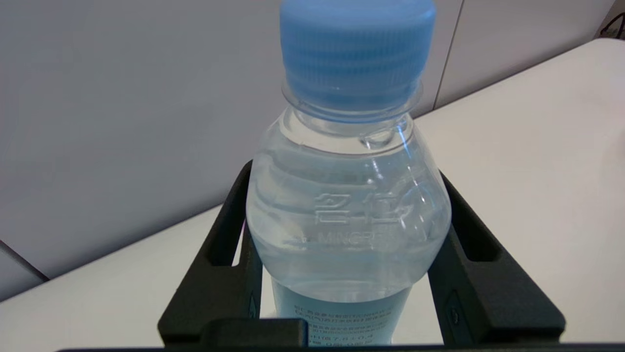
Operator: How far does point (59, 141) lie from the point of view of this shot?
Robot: 17.9 centimeters
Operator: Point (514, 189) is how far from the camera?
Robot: 27.6 centimeters
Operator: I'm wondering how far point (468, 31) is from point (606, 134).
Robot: 18.2 centimeters
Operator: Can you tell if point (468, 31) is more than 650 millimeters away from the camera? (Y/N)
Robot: N
